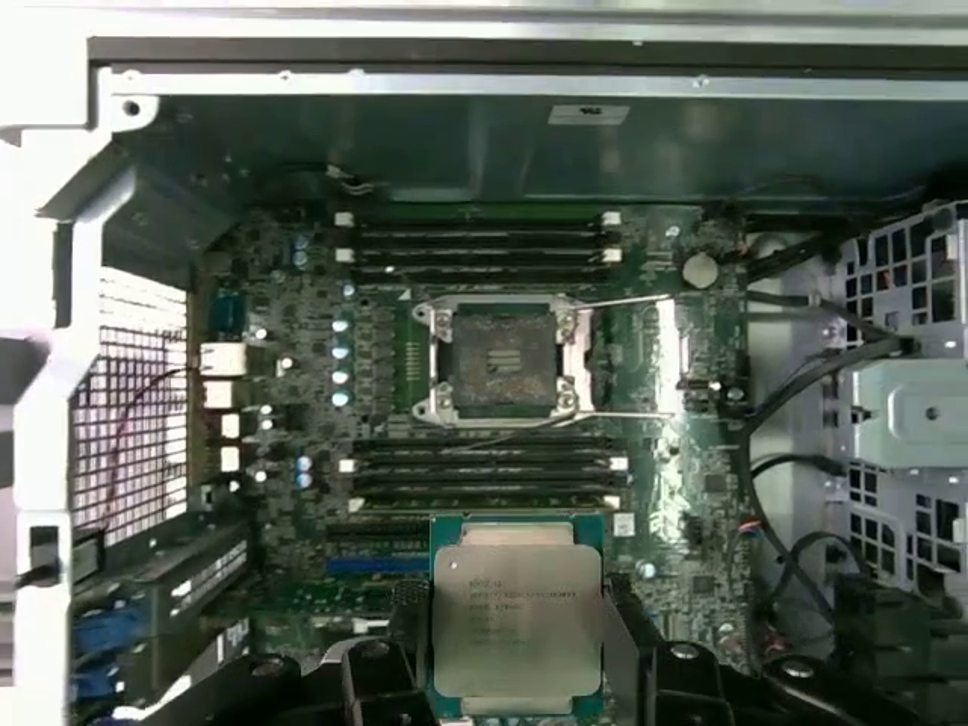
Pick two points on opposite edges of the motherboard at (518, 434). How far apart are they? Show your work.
True size ≈ 28.7 cm
Edges: (211, 433), (722, 436)
Apparent size = √((722 - 211)² + (436 - 433)²) = 511 px
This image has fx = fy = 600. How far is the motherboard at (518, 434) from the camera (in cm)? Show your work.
Distance = focal length × true size / apparent size = 600 × 28.7 / 511 = 33.7 cm
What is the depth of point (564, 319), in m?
0.341
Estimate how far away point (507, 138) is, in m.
0.248
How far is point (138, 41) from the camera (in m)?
0.193
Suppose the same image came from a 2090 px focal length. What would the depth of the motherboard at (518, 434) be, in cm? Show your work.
Distance = focal length × true size / apparent size = 2090 × 28.7 / 511 = 117.4 cm
